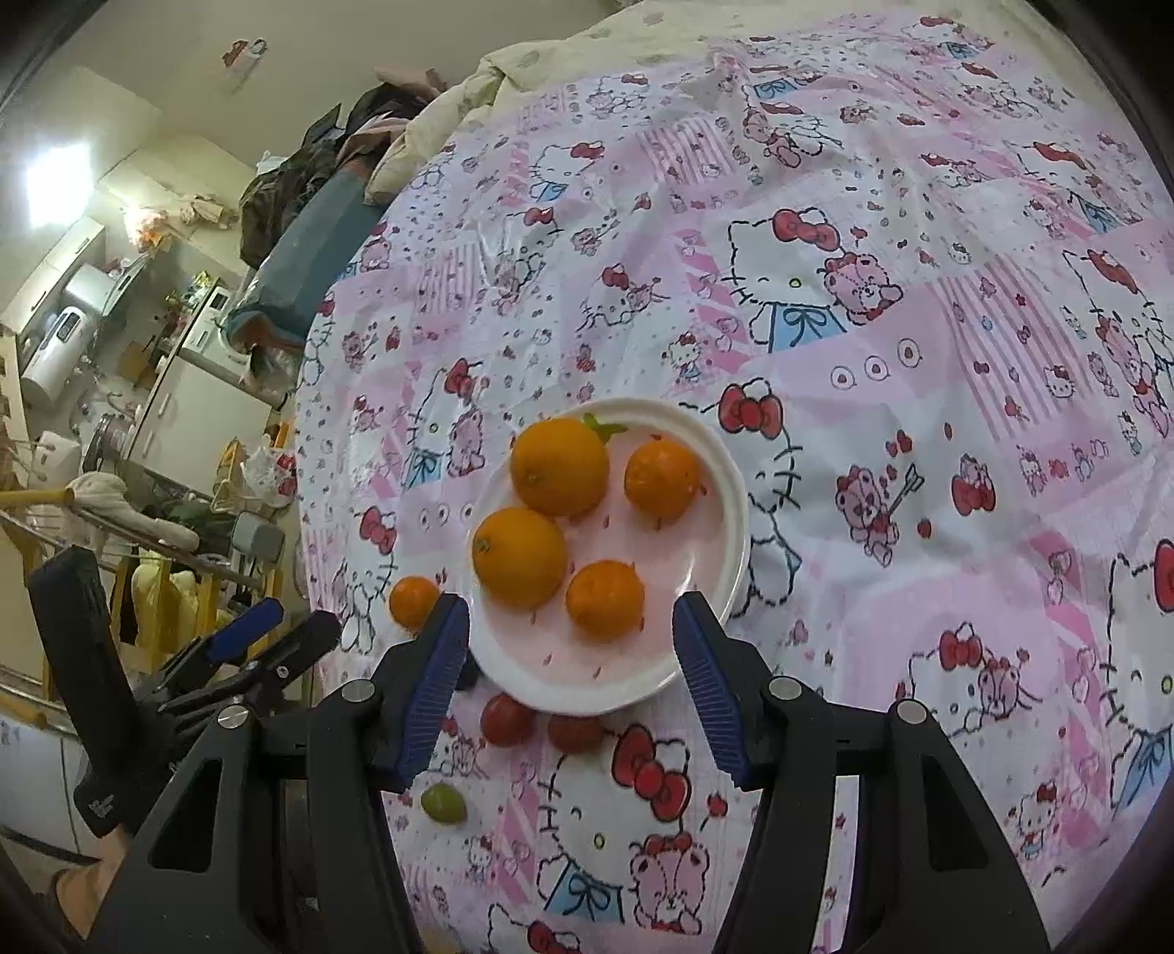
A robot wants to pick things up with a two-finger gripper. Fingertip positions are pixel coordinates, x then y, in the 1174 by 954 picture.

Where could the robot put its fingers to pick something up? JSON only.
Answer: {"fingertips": [[427, 828], [471, 774]]}

